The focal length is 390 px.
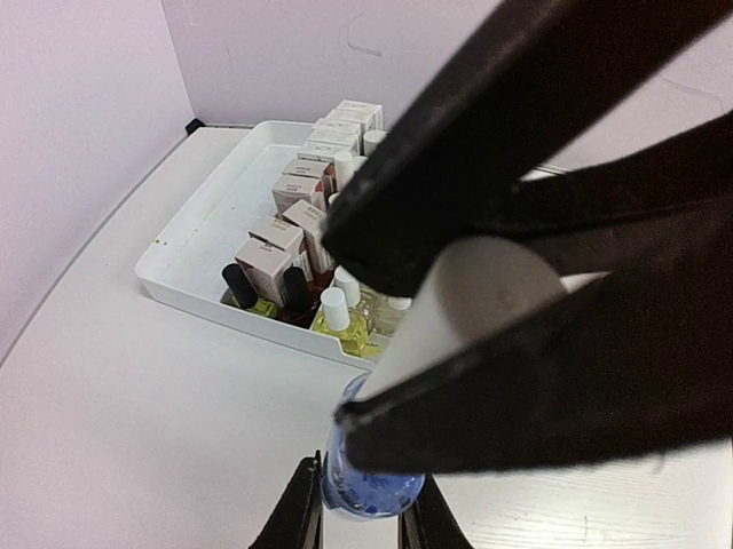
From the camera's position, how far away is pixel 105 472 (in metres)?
0.236

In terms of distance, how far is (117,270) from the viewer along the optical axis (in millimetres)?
372

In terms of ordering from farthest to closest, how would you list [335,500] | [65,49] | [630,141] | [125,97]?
[125,97] > [630,141] > [65,49] > [335,500]

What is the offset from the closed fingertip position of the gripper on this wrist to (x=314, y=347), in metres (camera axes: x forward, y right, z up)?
(0.195, -0.031, -0.007)

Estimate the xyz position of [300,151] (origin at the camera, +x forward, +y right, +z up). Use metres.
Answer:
(0.345, -0.051, 0.107)

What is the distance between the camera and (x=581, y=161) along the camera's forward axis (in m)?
0.420

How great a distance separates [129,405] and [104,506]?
8.9 centimetres

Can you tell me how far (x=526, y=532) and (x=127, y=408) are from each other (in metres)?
0.317

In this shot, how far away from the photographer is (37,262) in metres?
0.361

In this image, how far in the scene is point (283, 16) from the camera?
0.419 meters

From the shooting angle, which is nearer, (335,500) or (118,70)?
(335,500)

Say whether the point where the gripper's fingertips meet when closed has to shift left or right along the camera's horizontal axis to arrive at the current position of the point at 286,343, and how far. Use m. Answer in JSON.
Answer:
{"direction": "left", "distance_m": 0.054}

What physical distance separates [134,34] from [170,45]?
0.248 feet

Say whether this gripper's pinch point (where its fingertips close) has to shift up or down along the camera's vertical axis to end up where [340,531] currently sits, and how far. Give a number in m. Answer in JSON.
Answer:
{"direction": "down", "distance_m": 0.117}

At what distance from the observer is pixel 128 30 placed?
1.306 ft

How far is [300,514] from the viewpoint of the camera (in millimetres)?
65

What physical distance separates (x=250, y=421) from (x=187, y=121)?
510 mm

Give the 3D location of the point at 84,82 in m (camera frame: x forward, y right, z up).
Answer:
(0.363, -0.335, 0.228)

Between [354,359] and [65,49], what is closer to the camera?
[354,359]

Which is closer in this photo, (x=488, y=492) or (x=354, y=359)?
(x=488, y=492)

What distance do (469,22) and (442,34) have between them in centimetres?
3.5

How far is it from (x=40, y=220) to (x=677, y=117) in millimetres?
781

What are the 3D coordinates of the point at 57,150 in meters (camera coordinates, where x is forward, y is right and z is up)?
(0.357, -0.355, 0.140)

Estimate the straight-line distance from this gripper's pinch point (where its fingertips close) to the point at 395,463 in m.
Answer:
0.064

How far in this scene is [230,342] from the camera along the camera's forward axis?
1.018ft

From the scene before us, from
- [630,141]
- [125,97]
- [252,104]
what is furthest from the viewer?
[252,104]

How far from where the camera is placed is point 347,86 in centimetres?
47.4
